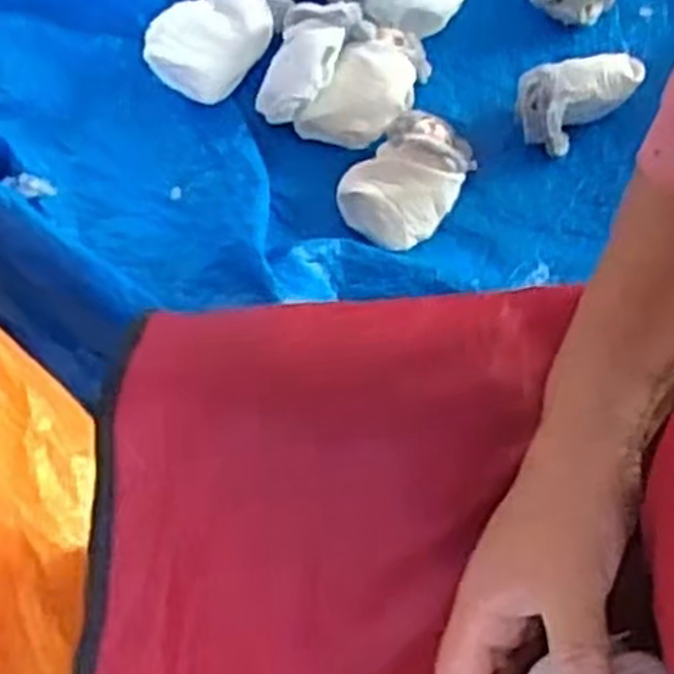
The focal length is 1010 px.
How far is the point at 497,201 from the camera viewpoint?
3.775 ft

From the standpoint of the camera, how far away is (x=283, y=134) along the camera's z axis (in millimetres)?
1194

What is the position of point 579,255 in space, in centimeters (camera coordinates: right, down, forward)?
(27.4, -9.1, 111.4)

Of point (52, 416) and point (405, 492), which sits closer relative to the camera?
point (405, 492)

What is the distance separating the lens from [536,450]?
0.439 meters

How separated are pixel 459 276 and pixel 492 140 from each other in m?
0.218

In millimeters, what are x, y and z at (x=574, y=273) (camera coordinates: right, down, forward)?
(265, -70, 1108)

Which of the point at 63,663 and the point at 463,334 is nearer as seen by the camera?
the point at 463,334

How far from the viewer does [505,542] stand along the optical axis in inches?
16.99

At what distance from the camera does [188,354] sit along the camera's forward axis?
0.561 m

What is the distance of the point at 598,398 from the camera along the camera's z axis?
0.436m

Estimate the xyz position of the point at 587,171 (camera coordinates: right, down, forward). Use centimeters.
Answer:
(30.0, -19.7, 117.4)

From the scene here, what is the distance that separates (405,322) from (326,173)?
0.653 meters

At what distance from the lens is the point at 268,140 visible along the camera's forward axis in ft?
3.905

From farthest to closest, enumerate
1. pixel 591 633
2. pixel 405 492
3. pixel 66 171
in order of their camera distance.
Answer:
pixel 66 171 → pixel 405 492 → pixel 591 633

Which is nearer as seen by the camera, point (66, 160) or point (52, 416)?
point (52, 416)

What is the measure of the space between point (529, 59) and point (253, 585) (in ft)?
2.994

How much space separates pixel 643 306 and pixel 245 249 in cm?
66.8

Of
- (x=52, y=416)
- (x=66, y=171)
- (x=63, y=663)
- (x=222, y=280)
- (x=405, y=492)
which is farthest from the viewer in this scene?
(x=66, y=171)

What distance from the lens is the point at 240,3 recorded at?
1251 millimetres

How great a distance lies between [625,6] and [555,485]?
3.335 ft

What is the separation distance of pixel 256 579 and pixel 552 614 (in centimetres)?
17.0

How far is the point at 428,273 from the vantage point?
107.9cm
